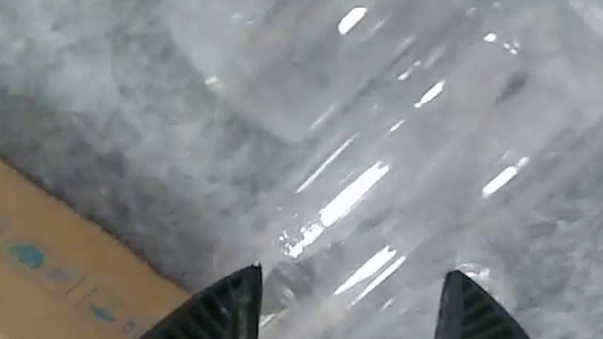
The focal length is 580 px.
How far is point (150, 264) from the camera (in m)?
0.174
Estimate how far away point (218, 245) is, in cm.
16.6
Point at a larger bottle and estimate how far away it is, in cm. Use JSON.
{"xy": [500, 102], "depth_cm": 14.0}
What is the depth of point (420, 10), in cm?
13.7
